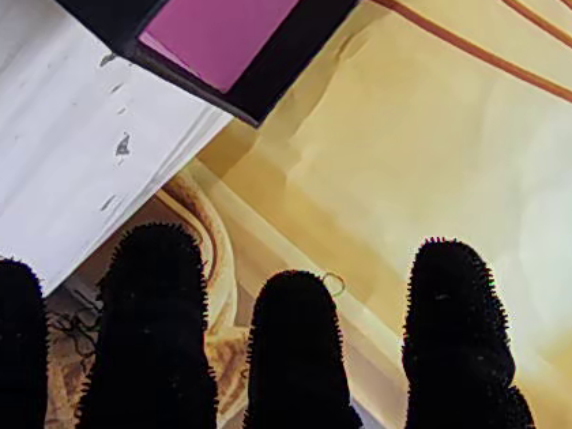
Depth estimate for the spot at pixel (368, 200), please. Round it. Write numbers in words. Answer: Sixty-one centimetres.
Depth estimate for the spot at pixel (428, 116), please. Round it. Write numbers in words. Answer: Sixty-four centimetres.
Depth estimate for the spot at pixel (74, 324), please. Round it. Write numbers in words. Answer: Fifty-four centimetres.
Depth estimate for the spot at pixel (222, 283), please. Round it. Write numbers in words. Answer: Fifty-seven centimetres.
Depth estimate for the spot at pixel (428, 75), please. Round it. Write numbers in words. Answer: Sixty-six centimetres.
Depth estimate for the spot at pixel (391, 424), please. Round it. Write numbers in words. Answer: Fifty-four centimetres.
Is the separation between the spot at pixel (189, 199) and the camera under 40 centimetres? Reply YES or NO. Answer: NO.
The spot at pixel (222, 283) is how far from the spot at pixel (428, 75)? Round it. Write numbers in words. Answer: Twenty-six centimetres.
